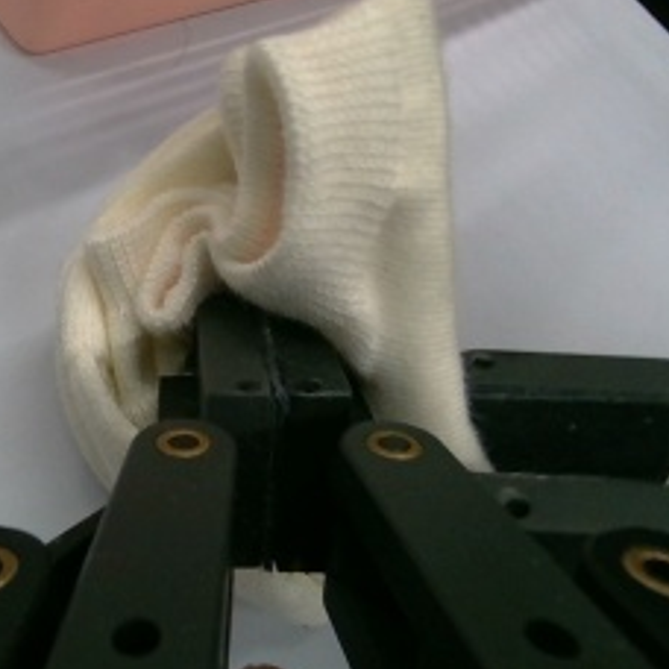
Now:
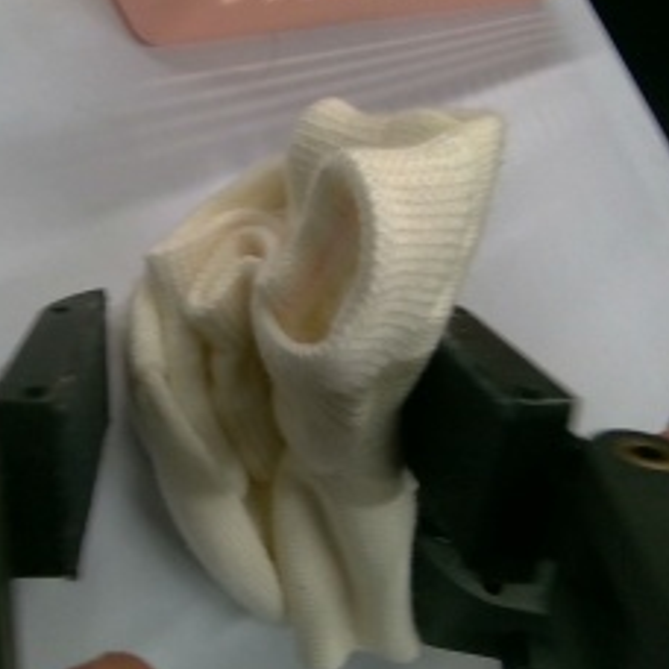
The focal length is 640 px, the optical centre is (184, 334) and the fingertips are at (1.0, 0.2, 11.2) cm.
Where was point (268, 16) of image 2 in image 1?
[165, 0]
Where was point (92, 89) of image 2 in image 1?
out of view
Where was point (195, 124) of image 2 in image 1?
[97, 123]
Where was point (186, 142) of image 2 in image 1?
[88, 141]
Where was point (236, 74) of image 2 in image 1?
[142, 68]
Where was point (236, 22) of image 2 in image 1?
[127, 14]
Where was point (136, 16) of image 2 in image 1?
[13, 27]
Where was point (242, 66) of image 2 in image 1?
[148, 58]
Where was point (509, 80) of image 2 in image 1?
[479, 24]
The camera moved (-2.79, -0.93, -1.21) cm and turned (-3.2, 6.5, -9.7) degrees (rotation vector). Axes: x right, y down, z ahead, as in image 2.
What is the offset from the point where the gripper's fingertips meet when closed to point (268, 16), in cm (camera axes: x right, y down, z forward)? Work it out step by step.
Match in image 1: (165, 0)
Lens distortion: small
Corrected for the turn = (165, 0) rotated by (3.2, -6.5, 9.7) degrees = (152, -53)
Parallax in x = 152 - 268 = -116 px
Pixels from centre = 152 - 184 = -32 px
Depth = (focal length * move right - pixels from centre * move ahead) / parallax = (640 * (-2.79) - (-32) * (-1.21)) / (-116) = (-1785.6 - 38.72) / (-116) = -1824.32 / (-116) = 15.7 cm
Right of the camera = (x - centre x) * depth / focal length = (268 - 184) * 15.7 / 640 = 2.1 cm
Down from the camera = (y - centre y) * depth / focal length = (16 - 334) * 15.7 / 640 = -7.8 cm
Offset = (right, down, depth) - fingertips = (2.1, -7.8, 15.7) - (1.0, 0.2, 11.2) = (1.1, -8.0, 4.5) cm
Would closing now pinch that exact spot? no
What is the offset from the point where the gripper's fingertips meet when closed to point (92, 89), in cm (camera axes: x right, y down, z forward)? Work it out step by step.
Match in image 1: out of view, so can't triangulate
Estimated depth: about 13.0 cm
Right of the camera = (x - centre x) * depth / focal length = (92 - 184) * 13.0 / 640 = -1.9 cm
Down from the camera = (y - centre y) * depth / focal length = (89 - 334) * 13.0 / 640 = -5.0 cm
Offset = (right, down, depth) - fingertips = (-1.9, -5.0, 13.0) - (1.0, 0.2, 11.2) = (-2.9, -5.2, 1.8) cm
Would closing now pinch that exact spot? no
